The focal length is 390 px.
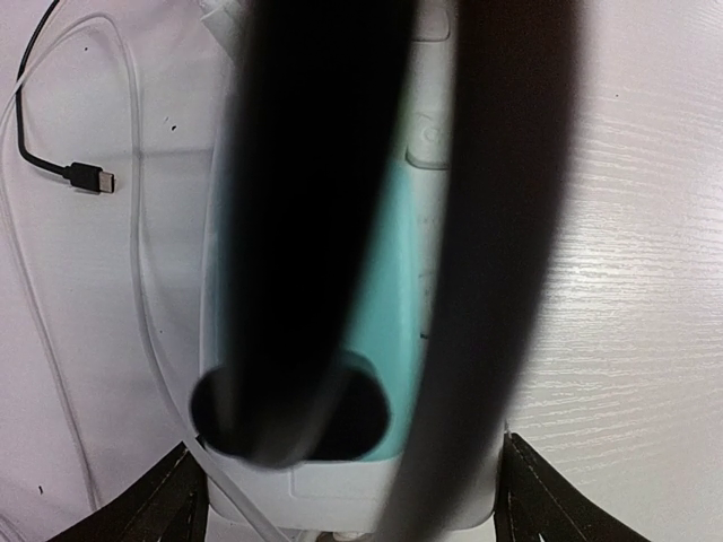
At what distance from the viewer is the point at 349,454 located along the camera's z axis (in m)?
0.085

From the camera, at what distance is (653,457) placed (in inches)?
4.04

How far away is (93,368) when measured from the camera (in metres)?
0.124

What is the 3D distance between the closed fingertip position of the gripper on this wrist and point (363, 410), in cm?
2.0

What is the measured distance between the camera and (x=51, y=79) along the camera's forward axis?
14.5 cm

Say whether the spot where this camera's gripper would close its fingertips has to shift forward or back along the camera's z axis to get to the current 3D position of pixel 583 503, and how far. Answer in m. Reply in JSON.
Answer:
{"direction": "back", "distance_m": 0.037}

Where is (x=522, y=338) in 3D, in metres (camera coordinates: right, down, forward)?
(0.055, 0.024, 0.114)

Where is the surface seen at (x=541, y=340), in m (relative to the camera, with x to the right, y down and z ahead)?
(0.062, 0.025, 0.113)

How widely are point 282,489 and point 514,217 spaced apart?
0.107 metres

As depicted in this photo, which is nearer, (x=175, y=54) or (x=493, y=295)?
(x=493, y=295)

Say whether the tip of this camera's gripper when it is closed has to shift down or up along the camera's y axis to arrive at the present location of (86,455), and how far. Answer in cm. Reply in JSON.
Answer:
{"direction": "down", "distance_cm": 2.7}

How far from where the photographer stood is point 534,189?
119 mm

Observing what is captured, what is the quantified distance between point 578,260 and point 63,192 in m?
0.207

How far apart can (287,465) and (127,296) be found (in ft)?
0.288

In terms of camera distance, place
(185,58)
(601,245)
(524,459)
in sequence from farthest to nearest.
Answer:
(185,58), (601,245), (524,459)

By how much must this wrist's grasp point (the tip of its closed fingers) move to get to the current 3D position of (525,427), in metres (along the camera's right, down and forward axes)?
(0.058, 0.001, 0.017)

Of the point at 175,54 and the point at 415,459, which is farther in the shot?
the point at 175,54

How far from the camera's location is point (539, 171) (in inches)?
4.72

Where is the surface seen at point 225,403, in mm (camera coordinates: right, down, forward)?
(-31, 34, 88)

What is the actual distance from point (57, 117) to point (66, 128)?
12 millimetres

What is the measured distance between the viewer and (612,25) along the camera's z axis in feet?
0.408

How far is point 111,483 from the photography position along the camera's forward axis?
118 millimetres

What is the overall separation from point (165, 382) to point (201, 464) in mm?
46

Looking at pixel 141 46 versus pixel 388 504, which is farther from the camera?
pixel 141 46

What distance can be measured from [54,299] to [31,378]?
41 millimetres

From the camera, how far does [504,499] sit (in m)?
0.082

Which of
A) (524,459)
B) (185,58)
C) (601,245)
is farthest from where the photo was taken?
(185,58)
